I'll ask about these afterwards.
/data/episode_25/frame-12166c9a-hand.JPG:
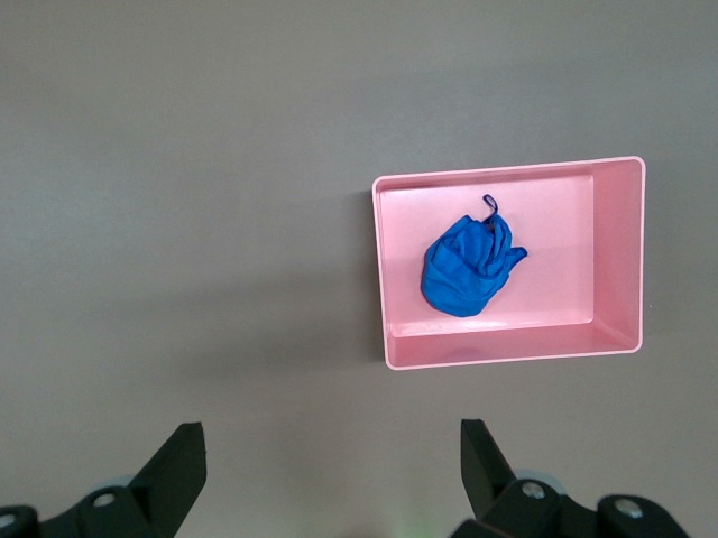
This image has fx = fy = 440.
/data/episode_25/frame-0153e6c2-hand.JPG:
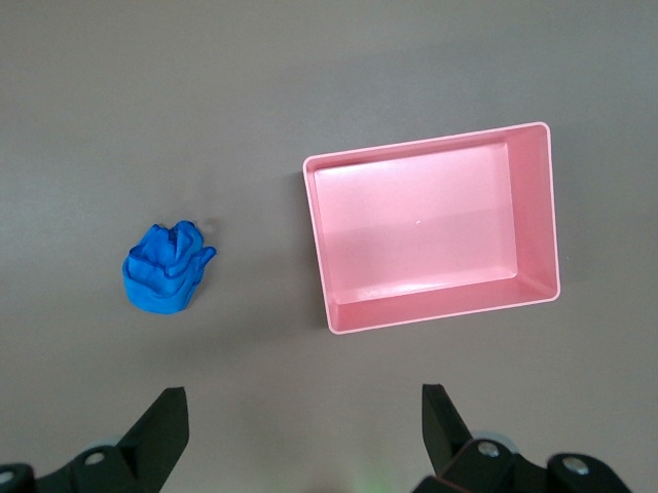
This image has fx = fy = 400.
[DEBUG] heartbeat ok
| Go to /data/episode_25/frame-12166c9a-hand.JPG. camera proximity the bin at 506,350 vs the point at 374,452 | The bin at 506,350 |
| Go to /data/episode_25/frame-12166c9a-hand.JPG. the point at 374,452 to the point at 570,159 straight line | 52 centimeters |
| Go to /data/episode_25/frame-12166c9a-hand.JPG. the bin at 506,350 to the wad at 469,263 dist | 13 centimeters |
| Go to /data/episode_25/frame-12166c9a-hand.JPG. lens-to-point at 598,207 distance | 60 centimeters |
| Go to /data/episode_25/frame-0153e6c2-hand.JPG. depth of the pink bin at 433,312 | 56 centimeters |
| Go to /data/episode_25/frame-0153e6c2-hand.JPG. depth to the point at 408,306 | 60 centimeters |
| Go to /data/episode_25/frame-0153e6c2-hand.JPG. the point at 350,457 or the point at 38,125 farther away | The point at 350,457 |
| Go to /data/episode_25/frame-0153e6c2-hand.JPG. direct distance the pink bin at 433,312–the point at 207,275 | 35 centimeters |
